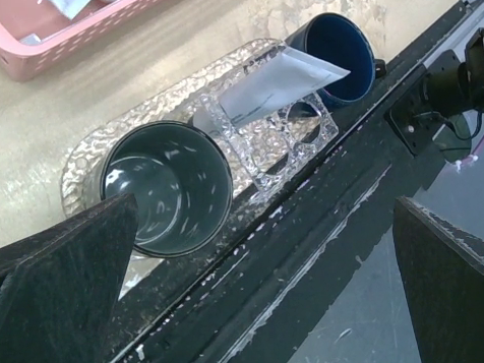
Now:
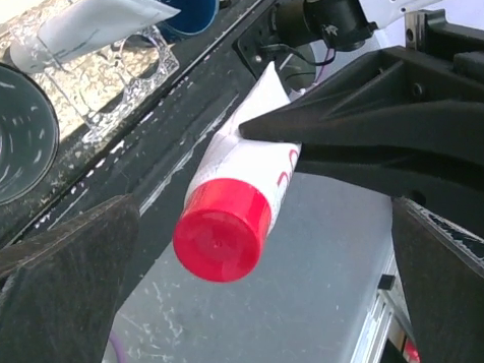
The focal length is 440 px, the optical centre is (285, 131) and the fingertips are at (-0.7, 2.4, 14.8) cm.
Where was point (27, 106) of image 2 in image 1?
[206, 166]
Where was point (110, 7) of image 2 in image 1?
[286, 71]
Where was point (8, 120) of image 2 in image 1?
[188, 179]
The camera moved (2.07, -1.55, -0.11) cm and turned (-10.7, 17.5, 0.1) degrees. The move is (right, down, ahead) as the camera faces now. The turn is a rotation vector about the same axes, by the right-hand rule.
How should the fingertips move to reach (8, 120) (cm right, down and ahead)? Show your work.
In image 1: (188, 179)
Lens distortion: small, but there's too little parallax to triangulate reliably
Depth ≈ 31.6 cm
Right of the camera ≈ -20.1 cm
Down from the camera ≈ -0.8 cm
From the fingertips = (right, down, depth) - fingertips = (-20.1, -0.8, 31.6) - (-0.7, 2.4, 14.8) = (-19.4, -3.2, 16.8) cm
Between the fingers? no
